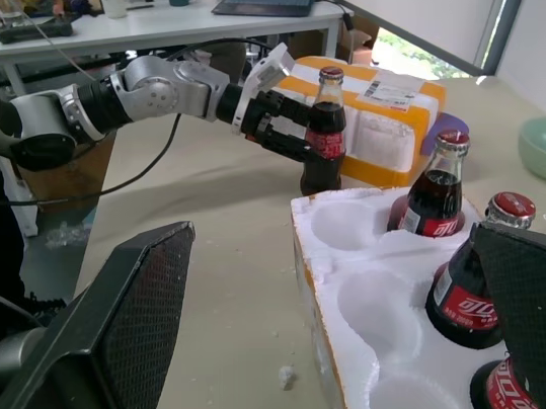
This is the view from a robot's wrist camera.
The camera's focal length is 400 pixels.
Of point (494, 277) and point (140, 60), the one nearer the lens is point (494, 277).
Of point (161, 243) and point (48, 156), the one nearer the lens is point (161, 243).
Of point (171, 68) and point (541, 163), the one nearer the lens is point (171, 68).
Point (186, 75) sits 454 mm from the camera.
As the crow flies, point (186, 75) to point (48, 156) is 178 mm.
